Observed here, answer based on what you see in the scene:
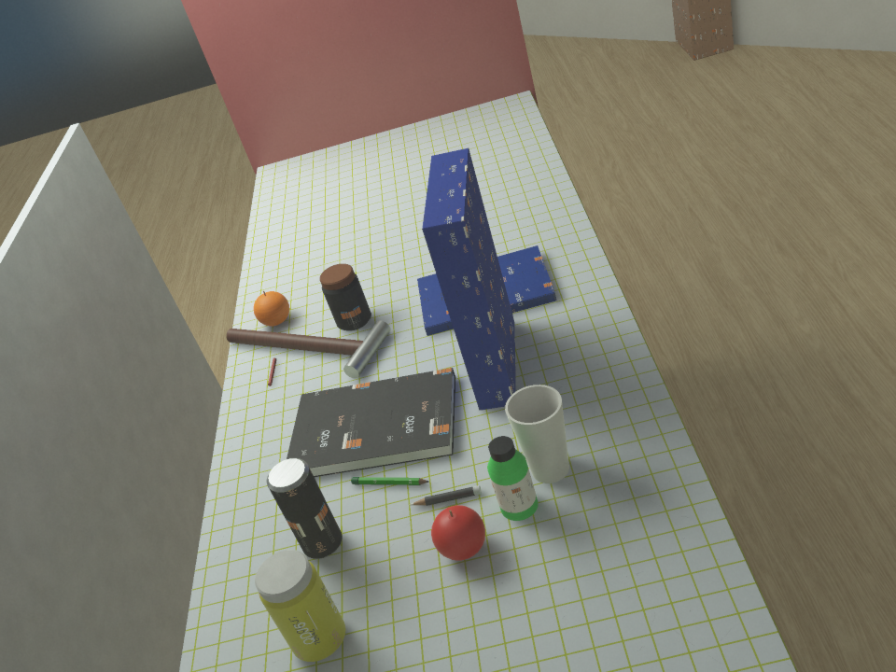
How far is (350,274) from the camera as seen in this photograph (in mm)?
1467

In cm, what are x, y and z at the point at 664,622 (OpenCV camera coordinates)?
(22.6, 30.0, 95.9)

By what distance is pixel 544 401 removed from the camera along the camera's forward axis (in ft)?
3.716

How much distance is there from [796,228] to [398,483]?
7.254 ft

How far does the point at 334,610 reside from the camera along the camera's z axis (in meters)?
1.021

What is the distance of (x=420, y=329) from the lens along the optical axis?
1.473 metres

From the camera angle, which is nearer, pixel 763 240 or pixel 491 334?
pixel 491 334

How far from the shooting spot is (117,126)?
5.435 metres

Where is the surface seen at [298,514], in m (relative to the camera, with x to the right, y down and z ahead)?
(-0.179, 0.213, 1.091)

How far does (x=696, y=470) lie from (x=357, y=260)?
0.810 metres

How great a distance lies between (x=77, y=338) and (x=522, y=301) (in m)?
0.904

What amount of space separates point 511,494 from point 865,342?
1.782m

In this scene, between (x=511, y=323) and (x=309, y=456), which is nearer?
(x=309, y=456)

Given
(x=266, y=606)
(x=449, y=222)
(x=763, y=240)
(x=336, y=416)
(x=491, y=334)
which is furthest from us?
(x=763, y=240)

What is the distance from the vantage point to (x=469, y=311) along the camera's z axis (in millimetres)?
1179

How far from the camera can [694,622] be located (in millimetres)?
950

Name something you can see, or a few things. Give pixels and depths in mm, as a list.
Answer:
- book [376,423]: 1292 mm
- bottle [511,480]: 1071 mm

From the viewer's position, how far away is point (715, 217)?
123.70 inches
